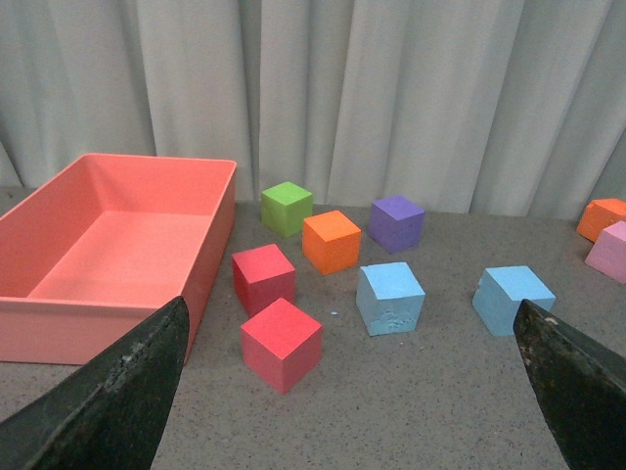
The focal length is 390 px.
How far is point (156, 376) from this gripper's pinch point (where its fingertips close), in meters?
0.049

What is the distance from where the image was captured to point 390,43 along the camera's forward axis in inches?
22.26

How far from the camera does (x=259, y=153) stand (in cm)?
66.1

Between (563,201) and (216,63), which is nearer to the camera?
(216,63)

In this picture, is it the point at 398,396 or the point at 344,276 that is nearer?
the point at 398,396

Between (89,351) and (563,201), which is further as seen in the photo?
(563,201)

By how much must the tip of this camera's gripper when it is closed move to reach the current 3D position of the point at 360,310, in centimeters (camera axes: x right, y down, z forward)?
(5.0, 7.0, 38.9)

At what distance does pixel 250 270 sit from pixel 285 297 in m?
0.056

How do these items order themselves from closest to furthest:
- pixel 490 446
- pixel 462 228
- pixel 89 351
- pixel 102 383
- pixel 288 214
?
1. pixel 102 383
2. pixel 490 446
3. pixel 89 351
4. pixel 288 214
5. pixel 462 228

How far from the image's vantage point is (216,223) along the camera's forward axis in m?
0.502

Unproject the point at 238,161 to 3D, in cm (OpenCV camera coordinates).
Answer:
(-13.0, -13.9, 68.1)

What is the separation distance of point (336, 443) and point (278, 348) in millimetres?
101

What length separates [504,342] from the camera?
0.469 m

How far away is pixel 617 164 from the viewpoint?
693mm

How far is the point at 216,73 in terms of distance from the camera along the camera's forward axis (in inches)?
23.59

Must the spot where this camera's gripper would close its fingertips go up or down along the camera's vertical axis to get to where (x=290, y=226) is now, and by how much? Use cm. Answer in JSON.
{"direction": "up", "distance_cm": 4.1}

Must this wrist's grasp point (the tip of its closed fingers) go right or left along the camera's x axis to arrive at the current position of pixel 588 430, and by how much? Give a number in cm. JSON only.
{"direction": "right", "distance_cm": 4.4}

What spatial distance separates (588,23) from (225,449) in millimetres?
701

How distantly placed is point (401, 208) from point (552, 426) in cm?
52.8

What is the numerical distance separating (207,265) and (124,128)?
344 millimetres

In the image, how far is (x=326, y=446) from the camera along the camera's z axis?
352mm

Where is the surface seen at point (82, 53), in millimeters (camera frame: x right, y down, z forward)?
(-345, -281, 580)

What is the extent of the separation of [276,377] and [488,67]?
527 mm

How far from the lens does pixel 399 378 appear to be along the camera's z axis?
16.41 inches

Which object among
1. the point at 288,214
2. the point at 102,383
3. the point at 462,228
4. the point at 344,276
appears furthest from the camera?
the point at 462,228

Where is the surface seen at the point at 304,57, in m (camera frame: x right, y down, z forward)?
(-0.012, -0.277, 0.587)

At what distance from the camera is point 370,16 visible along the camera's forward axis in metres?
0.543
